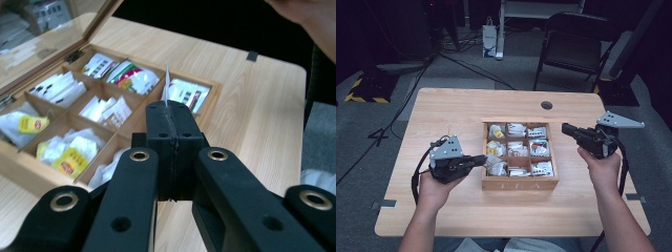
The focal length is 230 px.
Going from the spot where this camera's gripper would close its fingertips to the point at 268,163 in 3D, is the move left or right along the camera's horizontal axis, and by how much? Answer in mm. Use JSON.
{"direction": "right", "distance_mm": 139}

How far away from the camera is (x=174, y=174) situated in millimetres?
92

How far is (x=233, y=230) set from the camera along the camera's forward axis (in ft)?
0.185

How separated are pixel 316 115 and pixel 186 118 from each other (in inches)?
66.17

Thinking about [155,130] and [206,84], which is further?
[206,84]

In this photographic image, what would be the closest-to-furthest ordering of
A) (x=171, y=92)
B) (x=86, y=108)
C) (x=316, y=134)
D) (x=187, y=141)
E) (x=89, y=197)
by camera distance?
(x=89, y=197)
(x=187, y=141)
(x=86, y=108)
(x=171, y=92)
(x=316, y=134)

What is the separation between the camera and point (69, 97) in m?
0.277

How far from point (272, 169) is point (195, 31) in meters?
0.513

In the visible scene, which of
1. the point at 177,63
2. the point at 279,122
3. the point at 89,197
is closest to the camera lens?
the point at 89,197

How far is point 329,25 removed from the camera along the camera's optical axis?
325mm

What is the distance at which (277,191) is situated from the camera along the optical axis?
0.987 feet

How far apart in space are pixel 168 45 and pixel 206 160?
1.690 ft

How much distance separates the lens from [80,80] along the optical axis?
31.5 centimetres

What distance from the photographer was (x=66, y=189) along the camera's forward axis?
6.2cm

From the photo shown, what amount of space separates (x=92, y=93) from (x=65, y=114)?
5.1cm

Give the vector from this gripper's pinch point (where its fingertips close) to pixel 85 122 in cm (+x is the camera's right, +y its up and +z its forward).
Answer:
(-9.5, 0.6, 14.2)

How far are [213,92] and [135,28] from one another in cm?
38.8

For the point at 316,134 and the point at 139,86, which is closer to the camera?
the point at 139,86

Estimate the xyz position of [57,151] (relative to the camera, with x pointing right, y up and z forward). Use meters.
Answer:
(-0.114, -0.026, 0.224)

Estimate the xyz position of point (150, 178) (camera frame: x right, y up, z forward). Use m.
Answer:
(-0.005, -0.016, 0.068)

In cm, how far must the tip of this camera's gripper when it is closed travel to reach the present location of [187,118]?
1.1

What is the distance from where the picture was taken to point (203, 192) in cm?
8.1

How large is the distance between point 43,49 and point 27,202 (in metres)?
0.183

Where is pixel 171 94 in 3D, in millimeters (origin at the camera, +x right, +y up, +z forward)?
(4, 45, 322)

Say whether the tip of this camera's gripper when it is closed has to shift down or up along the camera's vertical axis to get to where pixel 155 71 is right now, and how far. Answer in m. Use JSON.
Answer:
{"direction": "up", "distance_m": 0.084}

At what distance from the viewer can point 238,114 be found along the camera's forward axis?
40.0 centimetres

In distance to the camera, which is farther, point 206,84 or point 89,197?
point 206,84
